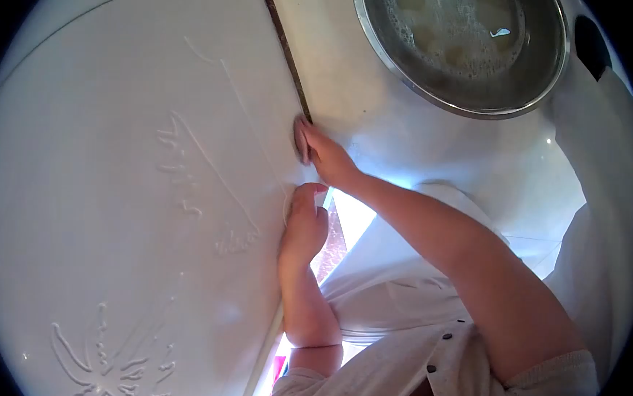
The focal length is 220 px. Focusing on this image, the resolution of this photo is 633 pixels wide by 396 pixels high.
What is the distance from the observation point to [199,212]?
18.9 cm

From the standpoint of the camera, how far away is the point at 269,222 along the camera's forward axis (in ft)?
1.006

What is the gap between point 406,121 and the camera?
1.186 ft

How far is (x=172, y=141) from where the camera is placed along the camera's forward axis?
152 mm

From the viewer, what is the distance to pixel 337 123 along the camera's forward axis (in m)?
0.404

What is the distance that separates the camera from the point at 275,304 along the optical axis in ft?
1.090

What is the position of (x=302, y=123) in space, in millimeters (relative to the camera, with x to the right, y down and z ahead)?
(-25, -135, 387)

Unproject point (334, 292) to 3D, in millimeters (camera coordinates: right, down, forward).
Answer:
(34, 174, 387)

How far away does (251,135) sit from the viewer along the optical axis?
25.3cm

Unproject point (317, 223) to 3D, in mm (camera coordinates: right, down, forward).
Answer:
(2, 36, 316)

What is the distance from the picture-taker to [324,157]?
36.2 centimetres

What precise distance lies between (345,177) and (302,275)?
16.3 centimetres

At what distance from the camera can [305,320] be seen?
31.1cm
